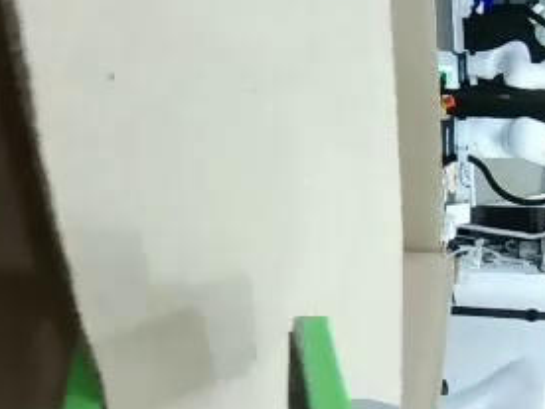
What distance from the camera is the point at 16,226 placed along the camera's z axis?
0.207m

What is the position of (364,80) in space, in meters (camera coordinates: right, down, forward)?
(0.025, -0.033, 0.188)

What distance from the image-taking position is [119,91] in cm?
11.9

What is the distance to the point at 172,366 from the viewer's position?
5.64 inches

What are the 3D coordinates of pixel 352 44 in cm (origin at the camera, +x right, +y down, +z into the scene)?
(2.1, -4.1, 18.0)

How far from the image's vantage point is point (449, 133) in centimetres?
200.7

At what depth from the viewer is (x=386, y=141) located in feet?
0.668

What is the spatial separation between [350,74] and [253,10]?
4.4cm

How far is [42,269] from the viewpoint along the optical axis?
0.219 m

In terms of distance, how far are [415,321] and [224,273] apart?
12.54 inches

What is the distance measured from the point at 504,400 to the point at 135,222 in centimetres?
87.0

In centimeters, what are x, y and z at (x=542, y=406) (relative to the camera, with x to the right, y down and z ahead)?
(36.0, 26.5, 87.8)

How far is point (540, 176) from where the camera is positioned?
199.4 cm

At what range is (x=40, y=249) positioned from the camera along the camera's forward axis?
218mm

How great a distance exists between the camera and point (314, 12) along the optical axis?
164 millimetres

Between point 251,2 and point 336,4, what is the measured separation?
0.111 ft

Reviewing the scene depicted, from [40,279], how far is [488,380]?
2.693 feet

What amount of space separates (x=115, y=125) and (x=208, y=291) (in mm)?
45
